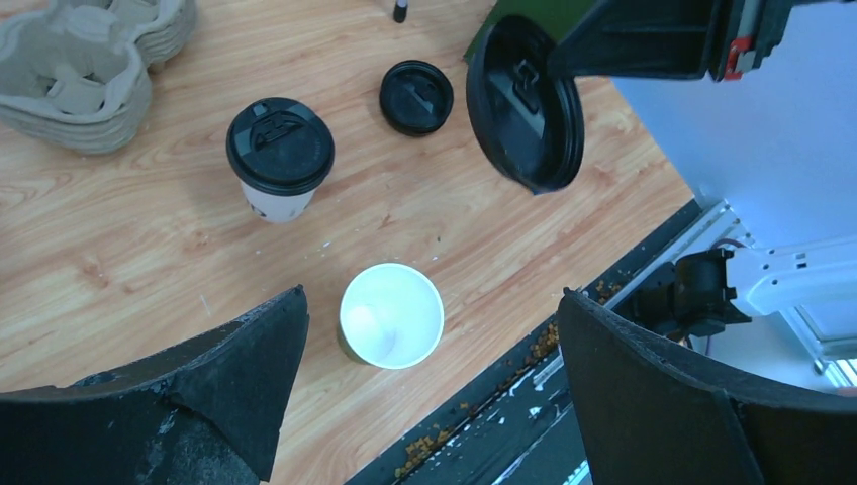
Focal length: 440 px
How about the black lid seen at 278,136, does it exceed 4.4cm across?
Yes.
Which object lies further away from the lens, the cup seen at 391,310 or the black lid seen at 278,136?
The cup.
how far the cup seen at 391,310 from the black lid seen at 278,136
20.3cm.
